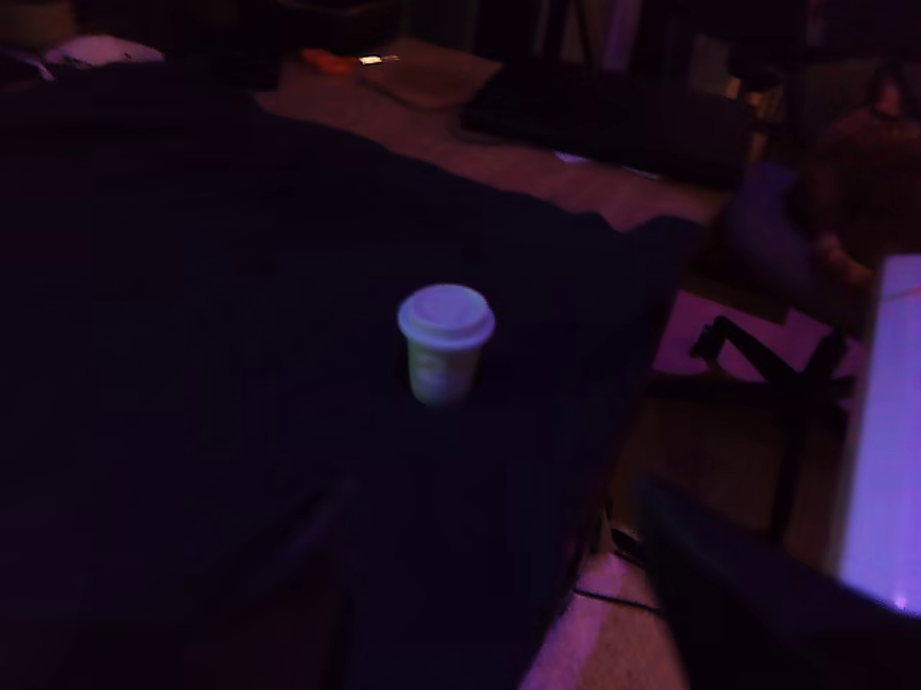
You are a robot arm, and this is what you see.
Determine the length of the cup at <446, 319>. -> 4.5cm
